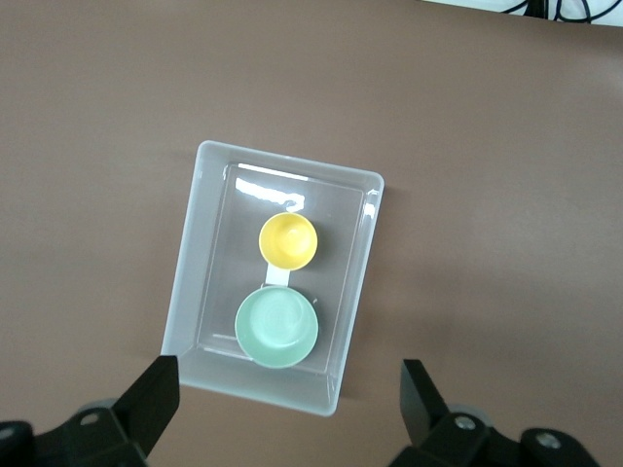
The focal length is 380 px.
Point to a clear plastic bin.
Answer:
[196,244]

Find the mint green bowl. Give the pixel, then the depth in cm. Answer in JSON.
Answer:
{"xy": [277, 328], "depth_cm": 58.9}

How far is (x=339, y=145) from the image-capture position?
0.576m

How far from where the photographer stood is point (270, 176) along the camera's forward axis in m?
0.583

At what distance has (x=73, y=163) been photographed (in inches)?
23.38

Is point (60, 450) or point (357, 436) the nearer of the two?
point (60, 450)

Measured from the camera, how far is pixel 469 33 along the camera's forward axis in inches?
22.11

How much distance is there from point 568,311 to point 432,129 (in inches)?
13.67

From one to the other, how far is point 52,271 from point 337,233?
46.2 cm

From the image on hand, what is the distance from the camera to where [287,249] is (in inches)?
21.35

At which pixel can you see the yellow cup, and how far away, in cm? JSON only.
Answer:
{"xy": [287, 240], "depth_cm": 54.3}

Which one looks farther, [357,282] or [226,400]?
[226,400]

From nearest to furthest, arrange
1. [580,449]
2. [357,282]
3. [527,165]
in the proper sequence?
1. [580,449]
2. [357,282]
3. [527,165]

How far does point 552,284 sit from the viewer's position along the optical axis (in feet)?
1.872

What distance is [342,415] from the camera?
59.3 cm

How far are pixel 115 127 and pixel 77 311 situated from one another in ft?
0.987

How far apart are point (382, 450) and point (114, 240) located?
54.0 cm

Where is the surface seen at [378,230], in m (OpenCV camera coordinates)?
(0.097, -0.012, 0.579)

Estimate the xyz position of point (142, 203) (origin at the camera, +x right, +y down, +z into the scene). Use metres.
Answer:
(-0.271, -0.053, 0.592)

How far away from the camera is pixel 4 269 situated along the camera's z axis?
0.605 metres
